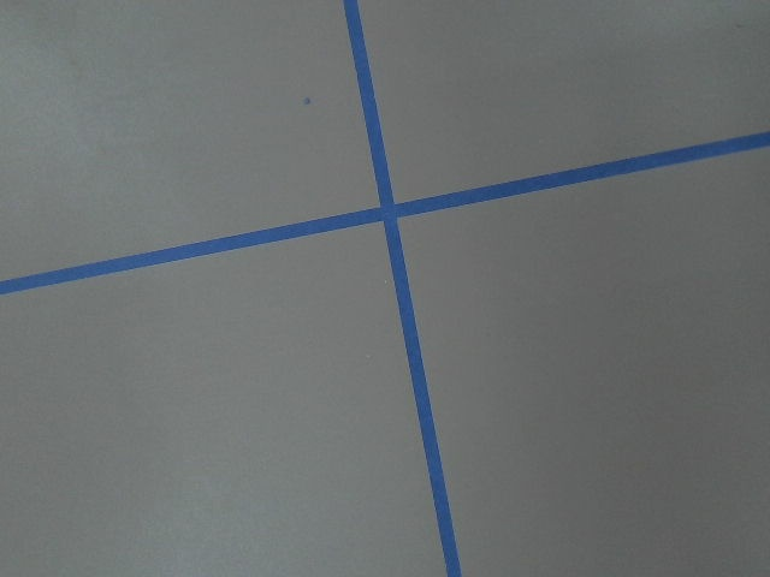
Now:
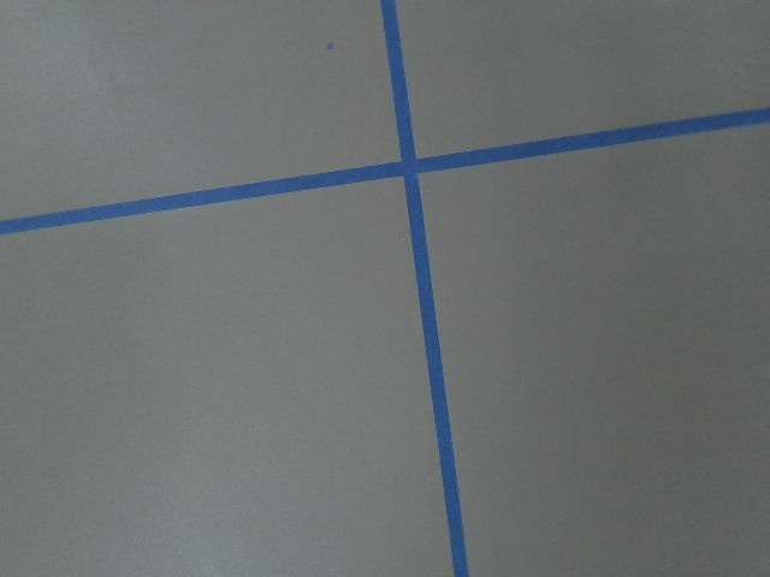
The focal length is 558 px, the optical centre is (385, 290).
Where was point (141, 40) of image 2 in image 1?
[128, 103]
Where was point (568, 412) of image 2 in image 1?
[553, 439]
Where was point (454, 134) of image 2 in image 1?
[429, 178]
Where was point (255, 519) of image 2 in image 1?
[257, 558]
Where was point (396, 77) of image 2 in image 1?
[371, 128]
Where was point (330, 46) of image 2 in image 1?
[307, 101]
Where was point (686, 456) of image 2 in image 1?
[668, 476]
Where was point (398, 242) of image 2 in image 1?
[382, 283]
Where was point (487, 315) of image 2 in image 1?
[470, 349]
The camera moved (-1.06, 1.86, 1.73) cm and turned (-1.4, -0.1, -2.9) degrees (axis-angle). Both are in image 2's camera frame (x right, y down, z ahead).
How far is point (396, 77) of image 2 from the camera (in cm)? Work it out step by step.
Same point in image 1: (371, 128)
Lens distortion: small
Without the rotation = (371, 128) rotated by (1.4, 0.1, 2.9) degrees = (380, 113)
Shift in y = 113 - 77 = 36 px
Pixels from centre = 113 - 290 = -177 px
Depth = (focal length * move down - pixels from centre * move ahead) / shift = (558 * 1.86 - (-177) * 1.73) / 36 = (1037.88 - (-306.21)) / 36 = 1344.09 / 36 = 37.3 cm
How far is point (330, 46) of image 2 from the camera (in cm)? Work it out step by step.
Same point in image 1: (307, 101)
Lens distortion: small
Without the rotation = (307, 101) rotated by (1.4, 0.1, 2.9) degrees = (317, 82)
Shift in y = 82 - 46 = 36 px
Pixels from centre = 82 - 290 = -208 px
Depth = (focal length * move down - pixels from centre * move ahead) / shift = (558 * 1.86 - (-208) * 1.73) / 36 = (1037.88 - (-359.84)) / 36 = 1397.72 / 36 = 38.8 cm
